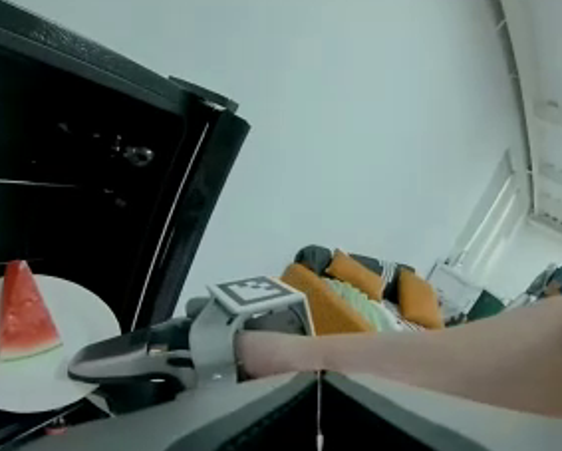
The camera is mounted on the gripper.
Question: I need to know: is the surface at 312,124 nearer the camera than the surface at 487,120 is? Return a boolean.
Answer: True

Question: Estimate how far from the lens the surface at 402,320 is.
Answer: Approx. 1.91 m.

Question: Please report the distance between the lens and the surface at 406,199.
Answer: Approx. 1.96 m.

Question: Note to self: check how much farther the surface at 408,207 is from the camera than the surface at 281,297.
Answer: Approx. 1.78 m.

Question: How far back from the lens is the surface at 207,372?
Answer: Approx. 0.19 m.

